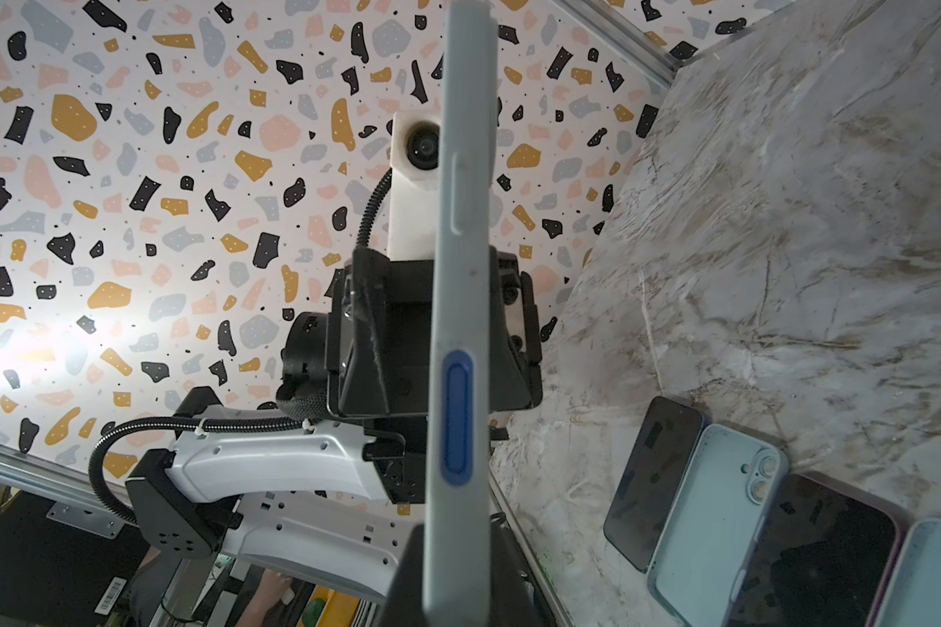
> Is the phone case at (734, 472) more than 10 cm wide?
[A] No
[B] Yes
A
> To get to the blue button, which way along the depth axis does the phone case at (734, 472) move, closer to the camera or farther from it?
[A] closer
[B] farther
A
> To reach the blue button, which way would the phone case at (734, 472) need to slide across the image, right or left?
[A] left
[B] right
A
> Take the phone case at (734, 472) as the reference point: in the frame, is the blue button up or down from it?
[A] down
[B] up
B
